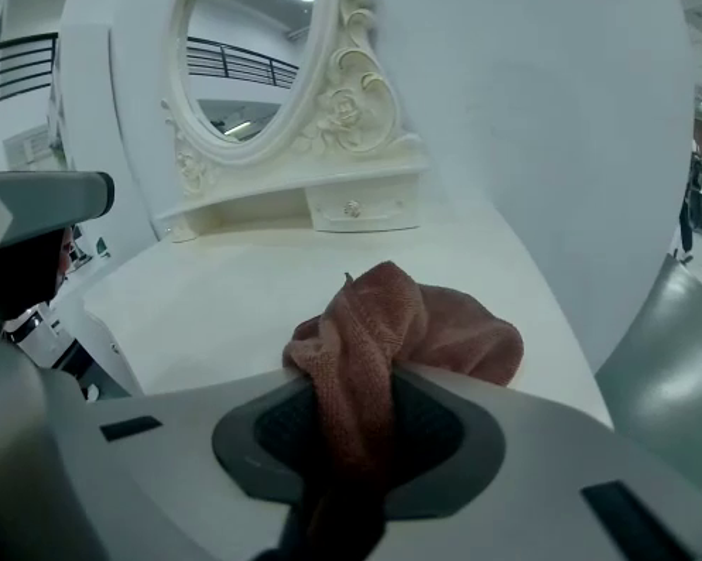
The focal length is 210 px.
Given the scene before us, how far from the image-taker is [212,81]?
238.8 centimetres

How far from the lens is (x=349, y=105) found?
28.5 centimetres

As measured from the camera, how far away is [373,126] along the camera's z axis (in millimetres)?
301

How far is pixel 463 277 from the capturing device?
187mm

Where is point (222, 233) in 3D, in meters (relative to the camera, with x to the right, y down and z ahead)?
(-0.309, -0.105, 0.464)

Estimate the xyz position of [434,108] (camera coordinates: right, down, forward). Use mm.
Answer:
(138, -284, 274)

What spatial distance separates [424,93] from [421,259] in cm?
29.0

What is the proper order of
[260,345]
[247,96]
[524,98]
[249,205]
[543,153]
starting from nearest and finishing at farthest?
1. [260,345]
2. [524,98]
3. [543,153]
4. [249,205]
5. [247,96]

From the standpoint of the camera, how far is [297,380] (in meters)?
0.088

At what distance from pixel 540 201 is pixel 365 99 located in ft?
1.203

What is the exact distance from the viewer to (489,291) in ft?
0.539

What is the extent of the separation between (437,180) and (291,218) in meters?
0.300

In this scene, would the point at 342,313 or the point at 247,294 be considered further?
the point at 247,294

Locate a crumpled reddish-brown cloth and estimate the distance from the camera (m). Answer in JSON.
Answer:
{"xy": [393, 334], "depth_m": 0.102}

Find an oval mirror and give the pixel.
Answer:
[259, 17]

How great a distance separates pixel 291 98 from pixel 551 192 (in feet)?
1.694

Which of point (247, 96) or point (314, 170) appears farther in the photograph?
point (247, 96)

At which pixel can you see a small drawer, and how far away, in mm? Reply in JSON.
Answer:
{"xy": [358, 205], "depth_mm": 271}

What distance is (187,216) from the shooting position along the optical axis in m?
0.458

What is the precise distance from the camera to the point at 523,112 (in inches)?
8.91
